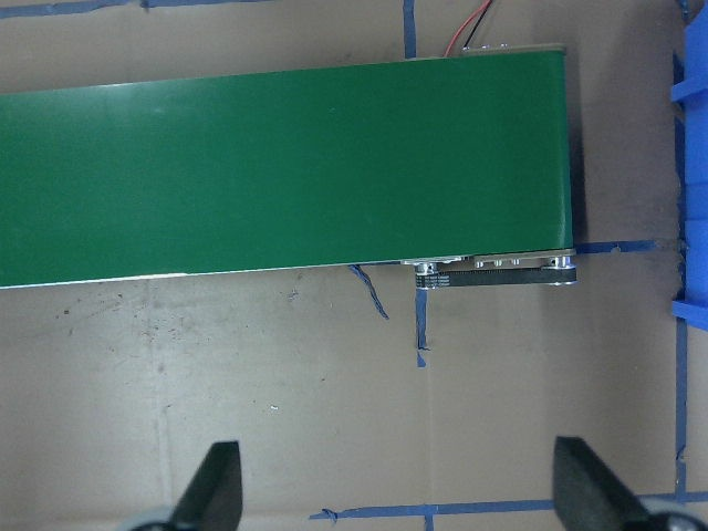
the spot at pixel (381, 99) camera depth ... 0.392 m
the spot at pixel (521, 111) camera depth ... 0.391 m
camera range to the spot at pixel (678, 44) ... 0.453 m
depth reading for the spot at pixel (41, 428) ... 0.490 m
